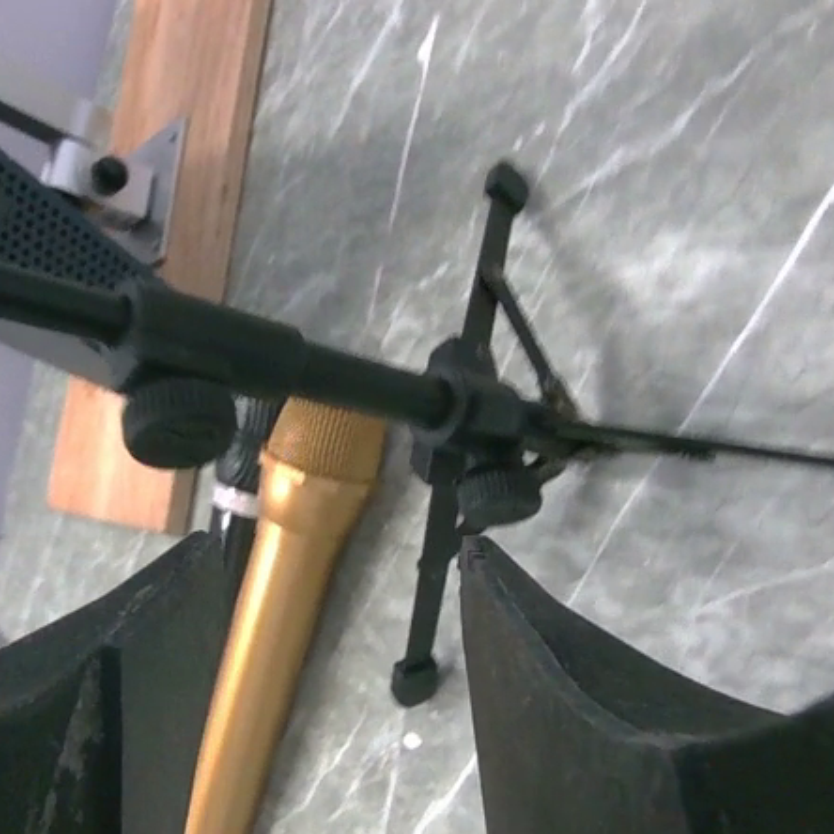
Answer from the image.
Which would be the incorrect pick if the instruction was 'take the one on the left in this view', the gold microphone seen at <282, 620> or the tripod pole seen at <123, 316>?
the gold microphone
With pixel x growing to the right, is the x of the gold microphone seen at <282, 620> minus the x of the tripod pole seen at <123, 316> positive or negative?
positive
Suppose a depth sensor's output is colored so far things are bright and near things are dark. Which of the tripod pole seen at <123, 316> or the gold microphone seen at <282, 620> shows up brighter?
the gold microphone
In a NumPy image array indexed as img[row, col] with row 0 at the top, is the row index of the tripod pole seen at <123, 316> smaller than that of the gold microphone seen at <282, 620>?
yes
